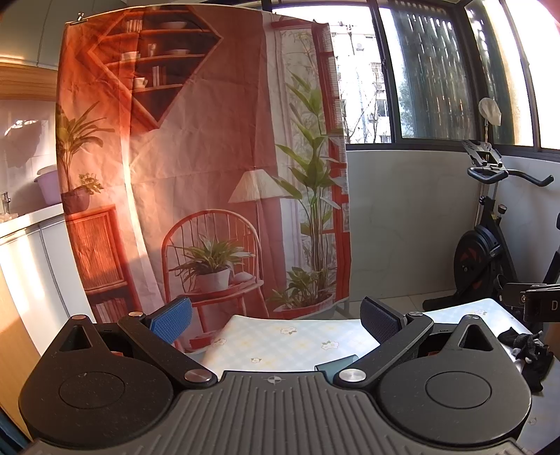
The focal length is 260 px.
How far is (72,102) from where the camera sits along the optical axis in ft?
1.889

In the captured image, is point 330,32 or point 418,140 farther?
point 418,140

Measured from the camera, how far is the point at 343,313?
52.89 inches

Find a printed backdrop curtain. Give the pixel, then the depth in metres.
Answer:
(196, 168), 0.851 metres

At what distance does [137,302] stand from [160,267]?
161 millimetres

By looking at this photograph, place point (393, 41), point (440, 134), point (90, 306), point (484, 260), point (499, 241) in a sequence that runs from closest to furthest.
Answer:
point (90, 306)
point (499, 241)
point (484, 260)
point (393, 41)
point (440, 134)

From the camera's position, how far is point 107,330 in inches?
3.08

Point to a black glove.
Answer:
[528, 353]

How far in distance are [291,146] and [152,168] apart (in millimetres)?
539

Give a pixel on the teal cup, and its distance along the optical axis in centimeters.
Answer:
[334, 365], 45.2 centimeters

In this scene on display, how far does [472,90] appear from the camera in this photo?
121.2cm

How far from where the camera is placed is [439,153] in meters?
1.291

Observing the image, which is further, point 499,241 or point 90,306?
point 499,241

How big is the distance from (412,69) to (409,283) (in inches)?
56.30

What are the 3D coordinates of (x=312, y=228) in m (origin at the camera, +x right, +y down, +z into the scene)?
(0.157, -0.037, 1.132)

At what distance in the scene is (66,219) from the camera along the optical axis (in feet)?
2.141

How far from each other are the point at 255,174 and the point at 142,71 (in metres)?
0.577

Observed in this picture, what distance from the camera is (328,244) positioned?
118.6 cm

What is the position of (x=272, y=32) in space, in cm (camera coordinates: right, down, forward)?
(-1.7, -84.5, 83.6)

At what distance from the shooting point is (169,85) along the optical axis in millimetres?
727

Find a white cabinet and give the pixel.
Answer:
[21,266]
